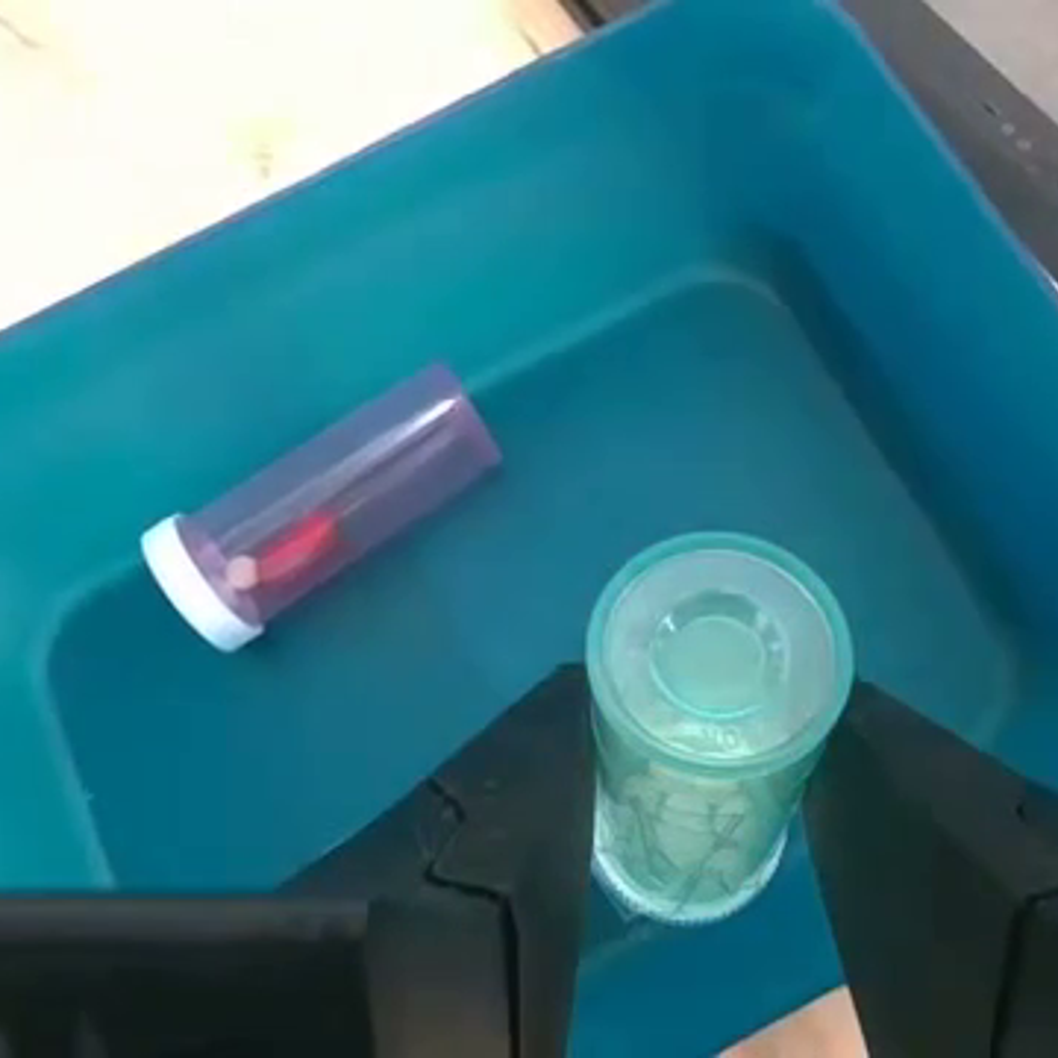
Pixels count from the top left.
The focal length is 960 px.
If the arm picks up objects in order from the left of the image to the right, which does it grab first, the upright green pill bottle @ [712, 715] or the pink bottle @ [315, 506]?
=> the pink bottle
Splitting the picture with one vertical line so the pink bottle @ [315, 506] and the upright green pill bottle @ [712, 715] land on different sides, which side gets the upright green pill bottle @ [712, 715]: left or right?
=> right
